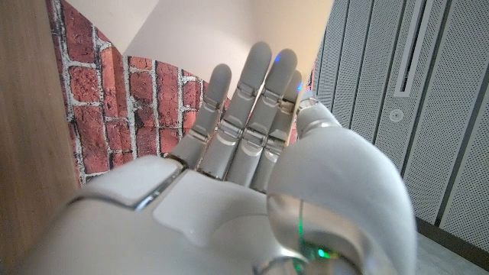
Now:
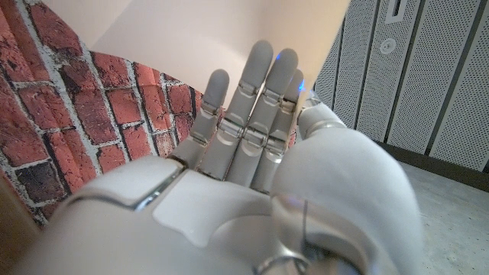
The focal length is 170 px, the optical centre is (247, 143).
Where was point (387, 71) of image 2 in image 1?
[396, 137]
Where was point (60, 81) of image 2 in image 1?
[133, 118]
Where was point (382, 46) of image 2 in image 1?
[391, 115]
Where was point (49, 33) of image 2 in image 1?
[136, 89]
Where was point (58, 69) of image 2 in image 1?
[134, 111]
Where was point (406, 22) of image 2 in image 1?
[413, 97]
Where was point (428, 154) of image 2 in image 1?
[438, 225]
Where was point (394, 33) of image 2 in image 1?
[402, 107]
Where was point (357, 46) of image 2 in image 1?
[368, 110]
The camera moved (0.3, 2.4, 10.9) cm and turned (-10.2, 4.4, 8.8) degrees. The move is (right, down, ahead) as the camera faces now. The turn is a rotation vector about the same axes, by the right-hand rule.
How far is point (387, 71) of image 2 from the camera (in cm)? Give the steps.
Same point in image 1: (396, 137)
Lens distortion: small, but non-square pixels can throw off triangulation
Estimated depth ≈ 97.8 cm
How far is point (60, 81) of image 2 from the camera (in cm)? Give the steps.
Same point in image 1: (133, 118)
Lens distortion: small
Corrected for the turn = (133, 118) rotated by (10.2, -4.4, -8.8) degrees = (103, 104)
Disparity in x = 103 − 60 = 43 px
Pixels from centre = 103 − 247 = -144 px
Depth = (focal length × move right − pixels from centre × move ahead) / disparity = (170 × 0.3 − (-144) × 10.9) / 43 = (51 − (-1569.6)) / 43 = 1620.6 / 43 = 37.7 cm
